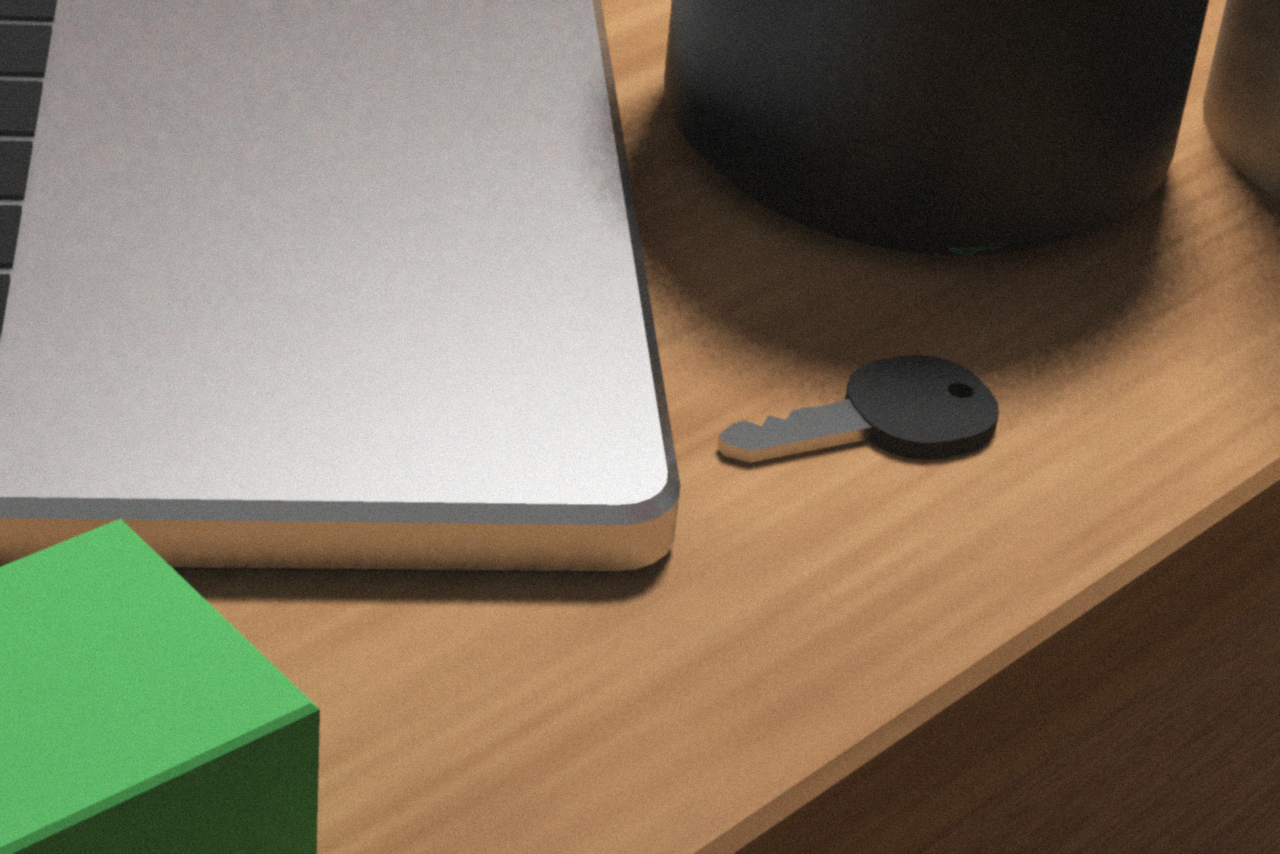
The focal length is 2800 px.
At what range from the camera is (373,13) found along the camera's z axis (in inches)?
19.05

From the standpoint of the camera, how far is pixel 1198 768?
1448 millimetres

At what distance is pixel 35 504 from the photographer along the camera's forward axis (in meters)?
0.368

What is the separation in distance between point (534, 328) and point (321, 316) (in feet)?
0.102

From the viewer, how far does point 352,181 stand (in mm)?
439

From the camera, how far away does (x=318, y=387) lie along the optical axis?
1.291 ft

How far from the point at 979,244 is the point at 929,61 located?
35mm

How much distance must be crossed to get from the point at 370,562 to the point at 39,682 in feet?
0.227

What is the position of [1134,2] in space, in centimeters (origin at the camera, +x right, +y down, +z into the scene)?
(7.7, -6.6, 43.3)

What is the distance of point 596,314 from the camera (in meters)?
0.414

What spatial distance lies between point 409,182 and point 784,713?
0.120 m

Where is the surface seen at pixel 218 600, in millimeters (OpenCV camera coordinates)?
(-56, 23, 373)

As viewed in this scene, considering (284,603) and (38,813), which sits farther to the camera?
(284,603)

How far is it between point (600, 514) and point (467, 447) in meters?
0.022

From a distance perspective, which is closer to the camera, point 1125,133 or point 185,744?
point 185,744

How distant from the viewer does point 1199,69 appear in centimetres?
51.9

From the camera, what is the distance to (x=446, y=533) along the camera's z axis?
375 mm

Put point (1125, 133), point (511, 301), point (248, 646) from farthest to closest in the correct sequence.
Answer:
1. point (1125, 133)
2. point (511, 301)
3. point (248, 646)

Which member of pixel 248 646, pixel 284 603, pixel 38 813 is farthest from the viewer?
pixel 284 603

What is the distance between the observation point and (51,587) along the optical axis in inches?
12.99

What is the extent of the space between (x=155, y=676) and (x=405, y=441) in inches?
2.94

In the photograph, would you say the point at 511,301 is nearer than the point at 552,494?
No

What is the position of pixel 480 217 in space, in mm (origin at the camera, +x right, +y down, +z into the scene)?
(-25, -32, 433)
